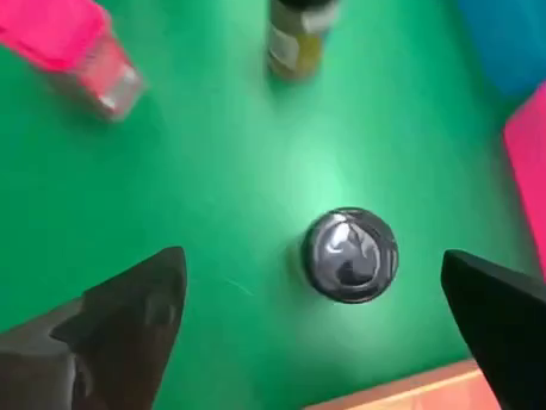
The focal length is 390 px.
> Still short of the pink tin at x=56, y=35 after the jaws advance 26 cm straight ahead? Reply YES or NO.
NO
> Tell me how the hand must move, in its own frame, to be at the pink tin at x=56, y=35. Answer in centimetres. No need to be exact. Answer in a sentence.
The TCP reaches the pink tin at x=56, y=35 after a tool-frame translation of 14 cm to the left, 7 cm up and 14 cm forward.
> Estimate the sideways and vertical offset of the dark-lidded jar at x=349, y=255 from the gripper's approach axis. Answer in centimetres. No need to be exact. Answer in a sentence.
Move 2 cm to the right and 3 cm down.
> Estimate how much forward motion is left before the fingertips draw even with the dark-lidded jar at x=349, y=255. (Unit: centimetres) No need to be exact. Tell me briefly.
About 6 cm along the axis.
